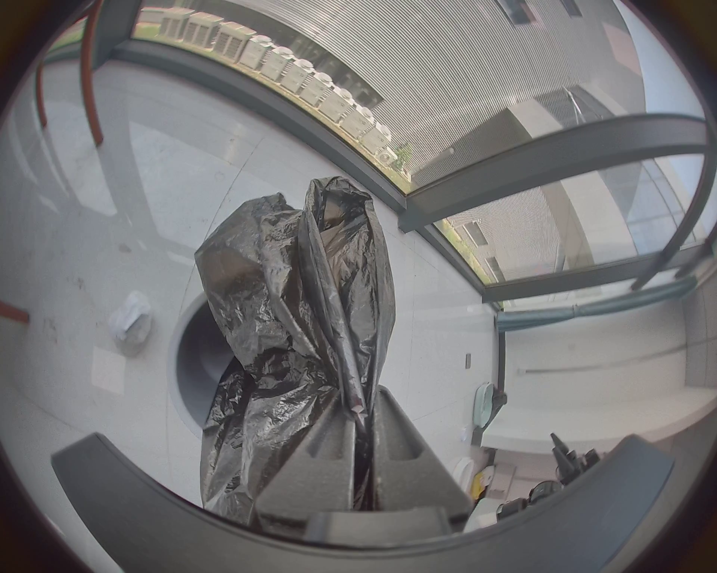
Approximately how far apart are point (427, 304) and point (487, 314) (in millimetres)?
1486

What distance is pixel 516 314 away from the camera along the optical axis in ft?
6.59

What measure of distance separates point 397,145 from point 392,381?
899 millimetres

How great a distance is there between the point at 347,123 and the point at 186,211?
0.58 meters

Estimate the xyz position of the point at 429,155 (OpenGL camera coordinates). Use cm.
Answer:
(28.0, 51.9, -64.5)

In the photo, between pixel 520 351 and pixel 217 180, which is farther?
pixel 520 351

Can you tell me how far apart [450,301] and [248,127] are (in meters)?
1.30

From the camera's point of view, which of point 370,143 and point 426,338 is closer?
point 370,143

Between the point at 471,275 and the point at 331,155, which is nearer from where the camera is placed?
the point at 331,155

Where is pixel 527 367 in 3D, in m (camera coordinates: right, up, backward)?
(2.221, -1.052, -1.933)

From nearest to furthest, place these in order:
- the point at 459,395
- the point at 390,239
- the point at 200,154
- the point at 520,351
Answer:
1. the point at 200,154
2. the point at 390,239
3. the point at 459,395
4. the point at 520,351

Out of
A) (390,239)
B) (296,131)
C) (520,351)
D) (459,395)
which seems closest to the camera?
(296,131)

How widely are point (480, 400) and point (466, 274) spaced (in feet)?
3.53

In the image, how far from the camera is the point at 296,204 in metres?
0.54

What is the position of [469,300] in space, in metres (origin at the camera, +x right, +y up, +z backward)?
(0.911, -0.110, -1.464)

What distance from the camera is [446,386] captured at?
1.01 metres

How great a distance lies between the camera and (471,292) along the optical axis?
1.52m

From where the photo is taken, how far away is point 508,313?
209.1 cm

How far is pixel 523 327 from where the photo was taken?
1.94 metres

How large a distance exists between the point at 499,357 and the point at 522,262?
170.7 centimetres

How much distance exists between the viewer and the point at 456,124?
50.4 centimetres

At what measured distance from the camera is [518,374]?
6.547ft

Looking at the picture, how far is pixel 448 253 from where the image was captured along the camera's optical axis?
3.811 feet
